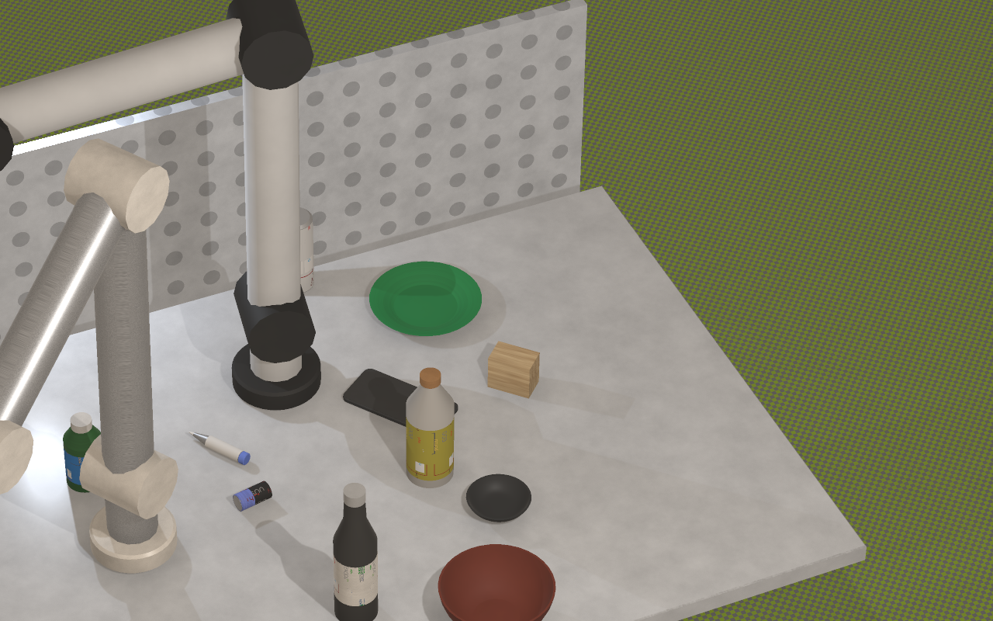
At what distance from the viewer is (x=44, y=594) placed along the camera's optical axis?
16.437 feet

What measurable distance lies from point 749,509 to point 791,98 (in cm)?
228.6

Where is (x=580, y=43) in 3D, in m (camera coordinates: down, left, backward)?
(-0.412, -0.130, -5.612)

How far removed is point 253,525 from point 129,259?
0.564 m

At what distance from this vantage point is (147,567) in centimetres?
503.8

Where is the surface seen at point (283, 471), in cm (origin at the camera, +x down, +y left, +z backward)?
(23.0, 30.4, -519.9)

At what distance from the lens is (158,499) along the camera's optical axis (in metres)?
4.989

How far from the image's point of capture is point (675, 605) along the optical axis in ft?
16.448

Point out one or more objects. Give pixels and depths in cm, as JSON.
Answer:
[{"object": "bottle", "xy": [355, 560], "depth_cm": 488.9}, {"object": "battery", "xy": [252, 496], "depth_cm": 512.8}]

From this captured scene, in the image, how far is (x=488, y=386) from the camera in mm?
5337

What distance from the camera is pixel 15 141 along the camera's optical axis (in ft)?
16.087

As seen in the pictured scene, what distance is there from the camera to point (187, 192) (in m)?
5.463

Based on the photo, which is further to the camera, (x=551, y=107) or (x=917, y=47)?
(x=917, y=47)

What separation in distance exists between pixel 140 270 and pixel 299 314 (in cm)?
49.2

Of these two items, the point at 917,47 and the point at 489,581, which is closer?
the point at 489,581

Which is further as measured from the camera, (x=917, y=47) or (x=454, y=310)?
(x=917, y=47)

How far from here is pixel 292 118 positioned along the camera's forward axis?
16.352 ft

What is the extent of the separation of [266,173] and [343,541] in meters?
0.532
